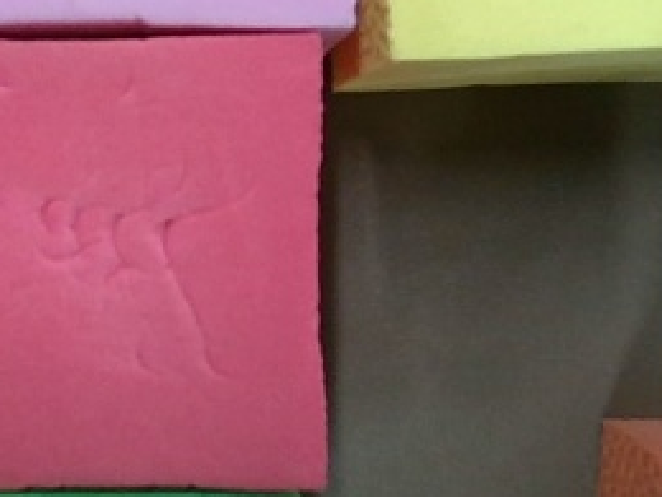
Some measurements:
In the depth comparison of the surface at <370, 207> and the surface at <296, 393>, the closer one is the surface at <296, 393>.
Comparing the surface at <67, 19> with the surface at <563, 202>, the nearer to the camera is the surface at <67, 19>.
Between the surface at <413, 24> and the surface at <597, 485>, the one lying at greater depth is the surface at <597, 485>.
